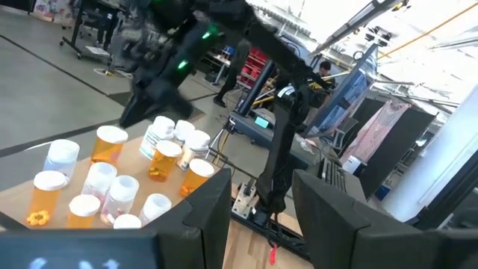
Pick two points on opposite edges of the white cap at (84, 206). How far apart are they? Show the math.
Real span ≈ 2.3 cm
Opposite edges: (84, 194), (84, 216)
Apparent span = 216 - 194 = 22 px
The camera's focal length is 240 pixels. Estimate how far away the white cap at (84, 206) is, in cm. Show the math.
Distance = focal length · real span / apparent span = 240 · 2.3 / 22 = 25.1 cm
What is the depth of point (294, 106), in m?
0.517
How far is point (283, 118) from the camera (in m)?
0.548
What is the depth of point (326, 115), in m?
1.088
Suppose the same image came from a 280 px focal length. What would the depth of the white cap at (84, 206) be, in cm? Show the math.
Distance = focal length · real span / apparent span = 280 · 2.3 / 22 = 29.3 cm
